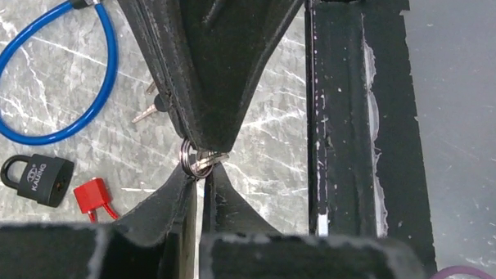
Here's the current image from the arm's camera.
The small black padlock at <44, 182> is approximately 0.05 meters in width.
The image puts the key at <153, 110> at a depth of 0.45 meters.
